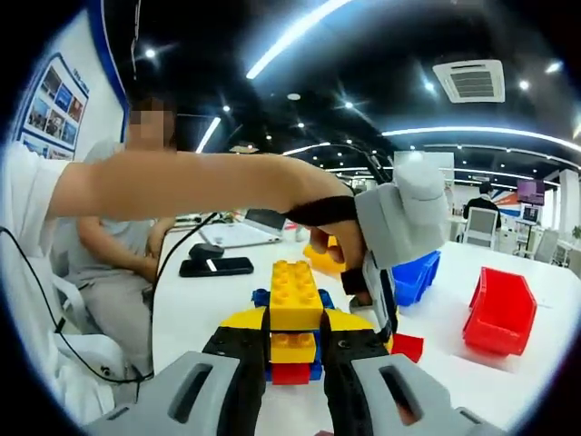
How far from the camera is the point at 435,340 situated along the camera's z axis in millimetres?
172

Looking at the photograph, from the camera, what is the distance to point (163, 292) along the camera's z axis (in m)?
0.267

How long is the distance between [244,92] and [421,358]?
3.710 meters

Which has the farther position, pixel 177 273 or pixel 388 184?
pixel 177 273

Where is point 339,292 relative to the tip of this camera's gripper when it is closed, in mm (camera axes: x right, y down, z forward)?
(75, 83, 214)

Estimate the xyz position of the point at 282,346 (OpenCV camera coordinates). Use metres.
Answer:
(-0.007, 0.077, 0.098)

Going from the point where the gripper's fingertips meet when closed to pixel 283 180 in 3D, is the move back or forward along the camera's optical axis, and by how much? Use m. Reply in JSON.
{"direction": "forward", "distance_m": 0.031}

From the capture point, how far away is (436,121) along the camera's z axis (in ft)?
8.630

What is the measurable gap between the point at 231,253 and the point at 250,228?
0.322 m

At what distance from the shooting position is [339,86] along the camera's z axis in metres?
2.472

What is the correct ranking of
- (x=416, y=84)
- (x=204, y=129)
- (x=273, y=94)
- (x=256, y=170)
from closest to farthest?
(x=256, y=170) → (x=416, y=84) → (x=273, y=94) → (x=204, y=129)

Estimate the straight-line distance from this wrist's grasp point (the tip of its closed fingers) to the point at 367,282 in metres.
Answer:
0.044

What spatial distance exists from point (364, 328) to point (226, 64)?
312.4 cm

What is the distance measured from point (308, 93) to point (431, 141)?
3315mm

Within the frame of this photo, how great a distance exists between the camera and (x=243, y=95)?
2882 millimetres

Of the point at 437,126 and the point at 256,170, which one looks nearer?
the point at 256,170

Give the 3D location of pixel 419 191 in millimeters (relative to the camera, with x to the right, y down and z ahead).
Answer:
(83, -19, 107)

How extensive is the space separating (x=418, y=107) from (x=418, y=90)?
21.50 inches

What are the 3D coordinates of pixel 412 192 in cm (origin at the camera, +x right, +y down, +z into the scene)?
(7.9, -1.9, 11.0)

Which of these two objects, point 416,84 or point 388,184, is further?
point 416,84

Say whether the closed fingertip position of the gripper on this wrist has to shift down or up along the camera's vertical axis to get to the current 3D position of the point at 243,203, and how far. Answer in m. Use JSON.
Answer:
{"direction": "up", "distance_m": 0.069}

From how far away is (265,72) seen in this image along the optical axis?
7.316ft

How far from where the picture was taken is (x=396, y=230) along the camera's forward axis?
0.400 ft

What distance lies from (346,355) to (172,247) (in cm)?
61.4

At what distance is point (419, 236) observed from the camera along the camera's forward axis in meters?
0.117

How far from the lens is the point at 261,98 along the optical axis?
299.8cm

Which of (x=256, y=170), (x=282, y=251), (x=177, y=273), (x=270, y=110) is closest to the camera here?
(x=256, y=170)
